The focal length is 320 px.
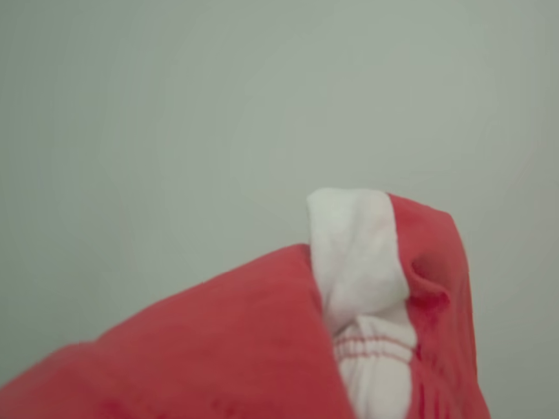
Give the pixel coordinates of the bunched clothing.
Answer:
(236, 357)

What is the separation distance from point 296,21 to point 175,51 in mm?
229

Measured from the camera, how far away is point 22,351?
669 millimetres

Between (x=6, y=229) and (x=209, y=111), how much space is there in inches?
18.93

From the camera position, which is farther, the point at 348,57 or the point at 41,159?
the point at 41,159

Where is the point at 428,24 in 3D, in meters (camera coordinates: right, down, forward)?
(0.256, -0.321, 0.535)

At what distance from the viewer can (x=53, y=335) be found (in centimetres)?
65.7

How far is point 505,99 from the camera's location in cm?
50.4

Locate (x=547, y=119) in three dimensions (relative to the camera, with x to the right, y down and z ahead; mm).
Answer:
(459, -160, 487)

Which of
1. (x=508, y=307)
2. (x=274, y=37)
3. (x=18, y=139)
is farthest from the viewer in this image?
(x=18, y=139)

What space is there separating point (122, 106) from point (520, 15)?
734 millimetres

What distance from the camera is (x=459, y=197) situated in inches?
20.24

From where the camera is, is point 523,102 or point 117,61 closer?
point 523,102

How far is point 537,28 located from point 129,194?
31.22 inches

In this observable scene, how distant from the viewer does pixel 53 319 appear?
658 mm

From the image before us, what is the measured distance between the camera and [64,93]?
0.67 meters

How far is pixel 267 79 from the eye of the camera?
1.945 feet

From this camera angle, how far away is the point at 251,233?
1.932 ft
